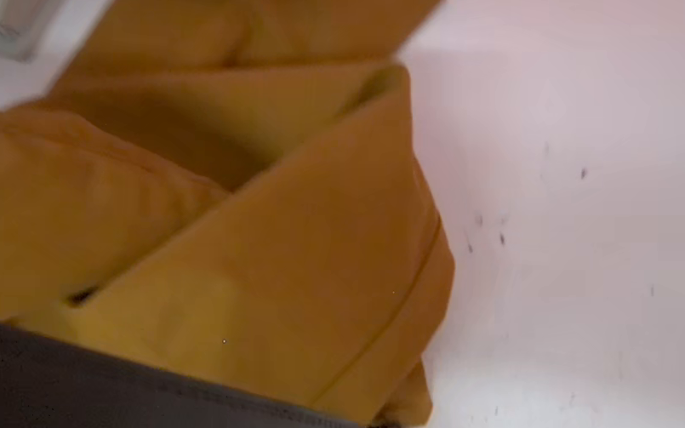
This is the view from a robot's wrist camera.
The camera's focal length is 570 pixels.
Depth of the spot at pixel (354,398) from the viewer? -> 24.4 centimeters
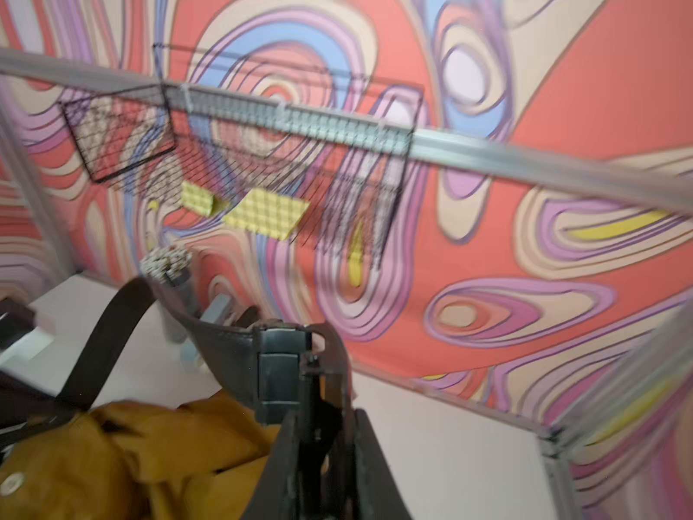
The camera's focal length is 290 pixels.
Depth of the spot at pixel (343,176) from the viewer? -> 46.9 centimeters
